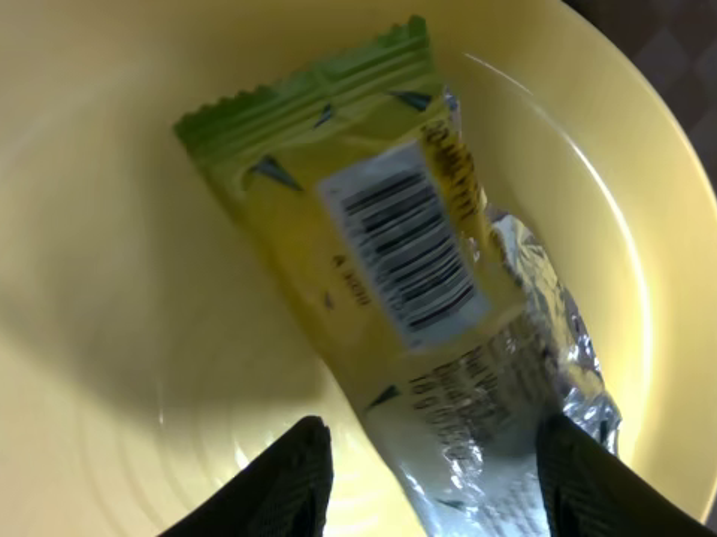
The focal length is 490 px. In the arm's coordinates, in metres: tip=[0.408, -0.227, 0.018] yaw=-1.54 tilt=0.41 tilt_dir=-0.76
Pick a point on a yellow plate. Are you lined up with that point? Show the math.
Yellow plate: pixel (135, 366)
Spot straight below the gripper: (424, 441)
Offset right in the image ~ -0.055 m
Offset up in the image ~ 0.014 m
Image right, in the arm's axes = (cos(yaw), sin(yaw)) = (cos(-1.54), sin(-1.54)) = (0.031, -1.000)
Image up, in the arm's axes = (-sin(yaw), cos(yaw)) = (1.000, 0.031)
Move = offset right * image right + offset up * image up = -0.055 * (0.031, -1.000) + 0.014 * (1.000, 0.031) = (0.012, 0.055) m
New position = tip + move = (0.408, -0.227) + (0.012, 0.055) = (0.420, -0.172) m
Distance to move = sqrt(0.012**2 + 0.055**2) = 0.056 m
Lined up (within 0.02 m)? 0.056 >= 0.02, so no
